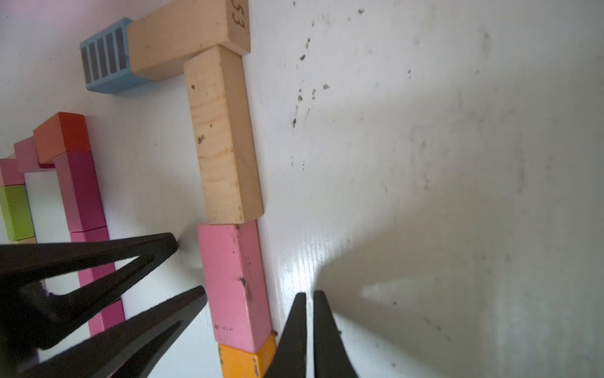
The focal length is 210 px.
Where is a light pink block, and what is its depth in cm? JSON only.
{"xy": [233, 284], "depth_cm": 10.6}
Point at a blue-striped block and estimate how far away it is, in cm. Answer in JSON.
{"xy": [104, 62], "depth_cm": 13.2}
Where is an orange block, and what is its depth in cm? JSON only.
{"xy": [244, 360], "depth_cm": 10.9}
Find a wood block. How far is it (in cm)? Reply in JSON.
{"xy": [182, 35], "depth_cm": 10.2}
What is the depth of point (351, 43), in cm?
8.4
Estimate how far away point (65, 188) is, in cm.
17.3
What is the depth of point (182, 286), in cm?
14.7
